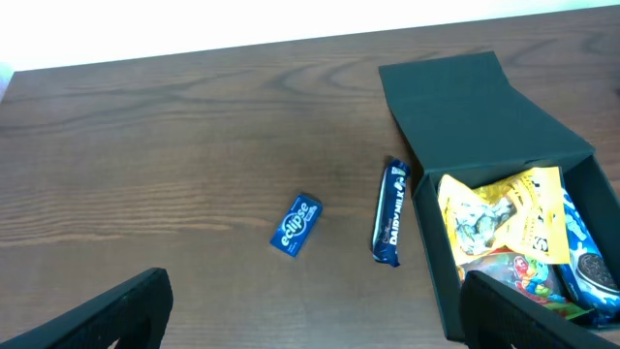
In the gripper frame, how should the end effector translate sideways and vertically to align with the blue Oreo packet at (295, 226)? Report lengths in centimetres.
To center the blue Oreo packet at (295, 226) on the tool axis, the gripper moves 2.1 cm to the left and 17.1 cm down.

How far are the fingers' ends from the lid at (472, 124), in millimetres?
426 mm away.

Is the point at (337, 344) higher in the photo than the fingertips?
No.

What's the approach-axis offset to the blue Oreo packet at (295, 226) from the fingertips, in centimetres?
27.2 cm more.

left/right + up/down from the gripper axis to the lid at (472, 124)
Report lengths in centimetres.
To line the gripper up with the lid at (472, 124) in its own frame, it should move 22.5 cm to the right and 5.8 cm down.

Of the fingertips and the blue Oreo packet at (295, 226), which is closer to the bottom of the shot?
The fingertips are nearer the bottom of the shot than the blue Oreo packet at (295, 226).

